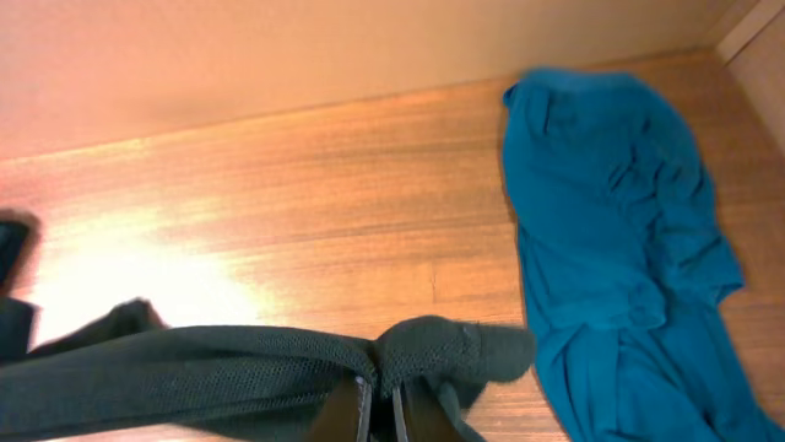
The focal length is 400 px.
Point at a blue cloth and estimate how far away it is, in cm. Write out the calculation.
Position in the image: (633, 271)
Opposite edges: (525, 291), (724, 237)
Span in the image = sqrt((724 - 525)**2 + (291 - 237)**2) = 206 px
True span ~ 23.6 cm
Depth = focal length * true span / span in the image = 400 * 23.6 / 206 = 45.8 cm
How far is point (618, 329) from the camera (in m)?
0.434
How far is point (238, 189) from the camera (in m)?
0.599
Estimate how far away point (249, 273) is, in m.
0.540
